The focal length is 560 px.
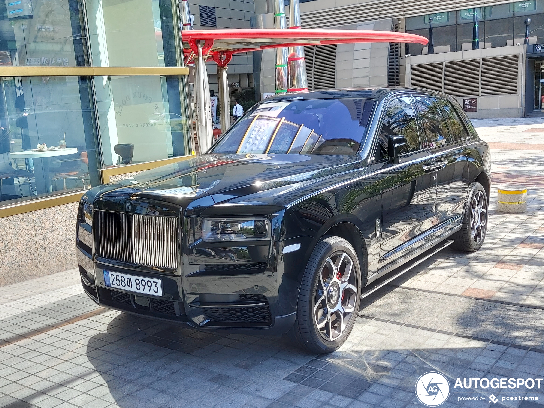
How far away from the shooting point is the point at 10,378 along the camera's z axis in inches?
154

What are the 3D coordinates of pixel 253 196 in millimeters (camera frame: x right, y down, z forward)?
(-120, -51, 3639)

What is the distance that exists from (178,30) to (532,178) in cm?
783

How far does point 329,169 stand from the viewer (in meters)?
4.22

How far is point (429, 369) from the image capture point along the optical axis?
369cm

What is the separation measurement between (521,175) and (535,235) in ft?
18.1

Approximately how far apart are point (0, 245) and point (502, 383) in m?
5.15

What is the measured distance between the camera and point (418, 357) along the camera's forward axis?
12.7ft

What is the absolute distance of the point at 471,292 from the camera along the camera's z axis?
5.16 m

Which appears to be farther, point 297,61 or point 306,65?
point 306,65

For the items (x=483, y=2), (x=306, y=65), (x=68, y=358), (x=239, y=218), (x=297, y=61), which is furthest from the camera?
(x=306, y=65)

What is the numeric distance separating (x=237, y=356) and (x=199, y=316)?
2.11 ft

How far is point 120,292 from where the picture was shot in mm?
3922

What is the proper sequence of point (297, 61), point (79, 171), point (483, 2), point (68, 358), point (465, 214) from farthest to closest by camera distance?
point (483, 2)
point (297, 61)
point (79, 171)
point (465, 214)
point (68, 358)

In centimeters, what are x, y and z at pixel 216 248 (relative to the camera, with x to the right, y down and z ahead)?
(-35, 28, 353)

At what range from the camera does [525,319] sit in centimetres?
451

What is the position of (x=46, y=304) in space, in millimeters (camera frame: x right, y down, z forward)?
(-2224, 994, 5543)

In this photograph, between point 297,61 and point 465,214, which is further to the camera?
point 297,61

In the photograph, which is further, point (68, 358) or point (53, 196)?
point (53, 196)

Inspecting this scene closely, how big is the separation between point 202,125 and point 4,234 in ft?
15.2

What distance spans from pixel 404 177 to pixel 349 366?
179 cm

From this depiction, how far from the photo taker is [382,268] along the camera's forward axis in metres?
4.66

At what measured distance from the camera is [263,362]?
3934mm
